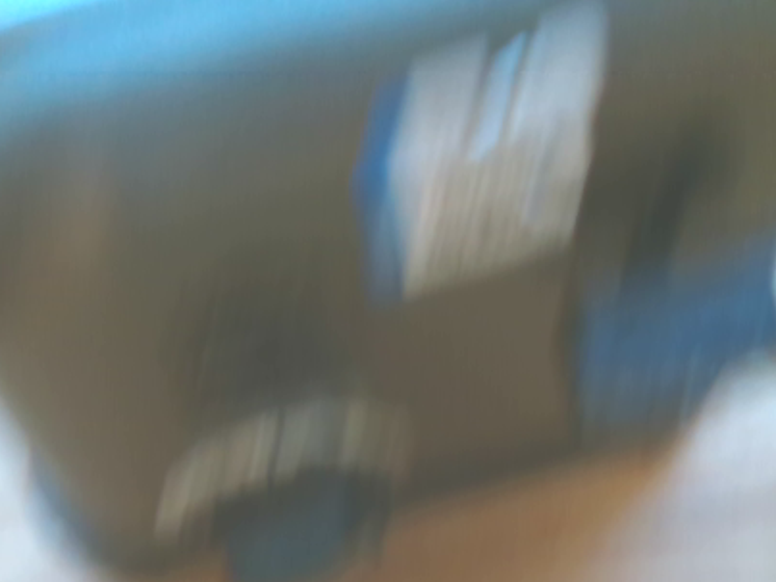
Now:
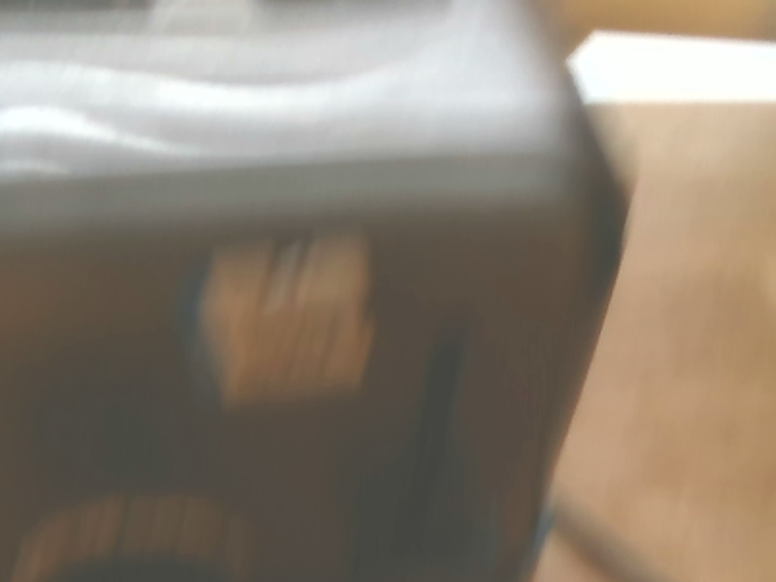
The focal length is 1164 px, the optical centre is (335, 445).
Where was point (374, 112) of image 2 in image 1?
out of view
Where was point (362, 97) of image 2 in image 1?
out of view
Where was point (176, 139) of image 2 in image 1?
out of view
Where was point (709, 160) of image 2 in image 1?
out of view
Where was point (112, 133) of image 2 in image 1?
out of view
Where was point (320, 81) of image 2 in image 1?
out of view
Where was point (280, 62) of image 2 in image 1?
out of view
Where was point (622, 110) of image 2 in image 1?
out of view
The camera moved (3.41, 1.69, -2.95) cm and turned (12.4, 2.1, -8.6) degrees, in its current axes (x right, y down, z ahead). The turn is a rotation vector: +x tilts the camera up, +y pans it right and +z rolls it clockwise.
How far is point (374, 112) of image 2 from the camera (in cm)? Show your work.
Same point in image 1: out of view, so can't triangulate
Estimated depth: about 19.9 cm
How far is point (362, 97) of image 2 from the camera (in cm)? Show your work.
Same point in image 1: out of view, so can't triangulate
Estimated depth: about 20.0 cm
